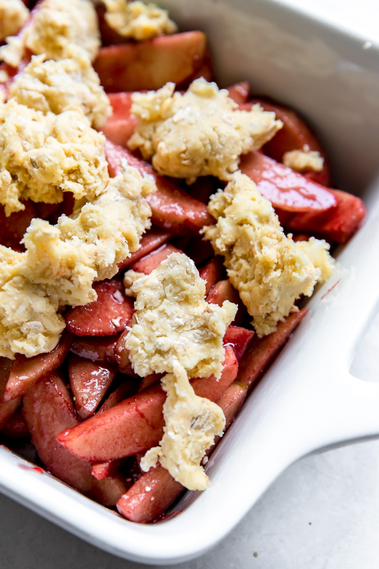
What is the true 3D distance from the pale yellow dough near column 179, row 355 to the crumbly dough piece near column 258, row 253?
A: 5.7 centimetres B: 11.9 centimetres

A

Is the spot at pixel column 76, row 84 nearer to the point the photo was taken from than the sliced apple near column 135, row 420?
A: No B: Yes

A

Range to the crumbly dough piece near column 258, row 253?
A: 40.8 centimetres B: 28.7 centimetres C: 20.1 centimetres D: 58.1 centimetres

B

